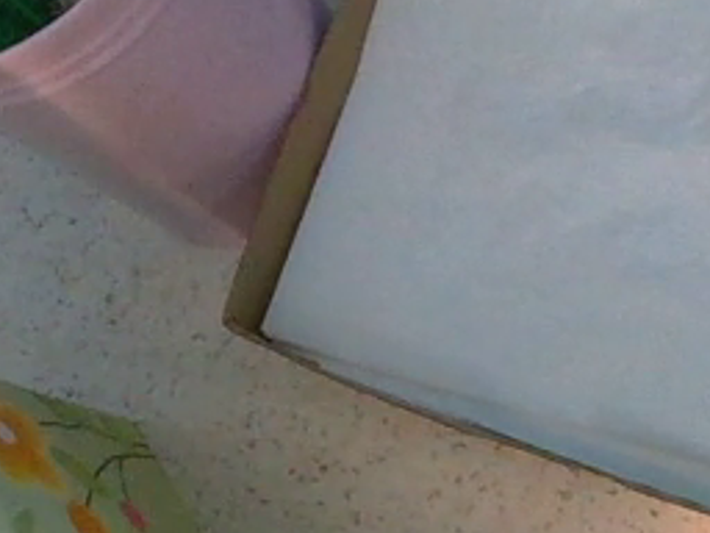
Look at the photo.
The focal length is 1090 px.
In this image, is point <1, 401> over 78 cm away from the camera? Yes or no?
no
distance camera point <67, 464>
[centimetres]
Point <67, 464> sits about 32.8 cm away.
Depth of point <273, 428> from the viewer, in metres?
Close to 0.387 m.
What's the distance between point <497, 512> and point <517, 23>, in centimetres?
Around 16.0 cm.
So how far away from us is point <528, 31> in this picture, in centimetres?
It's about 35.7 cm away.
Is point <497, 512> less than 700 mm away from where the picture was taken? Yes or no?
yes
